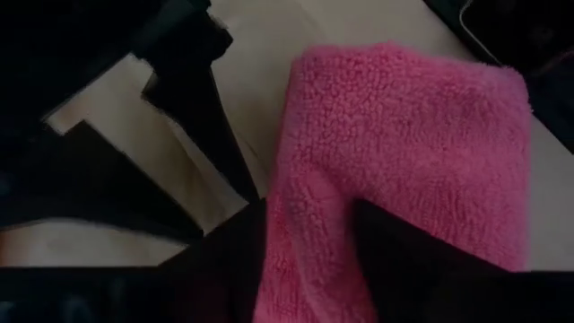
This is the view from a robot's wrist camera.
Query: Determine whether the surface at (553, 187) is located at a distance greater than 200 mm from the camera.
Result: nope
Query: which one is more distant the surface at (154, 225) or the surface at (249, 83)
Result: the surface at (249, 83)
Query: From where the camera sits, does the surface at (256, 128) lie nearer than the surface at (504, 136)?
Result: nope
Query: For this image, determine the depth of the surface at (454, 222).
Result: about 115 mm
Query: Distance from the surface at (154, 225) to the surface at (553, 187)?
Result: about 186 mm
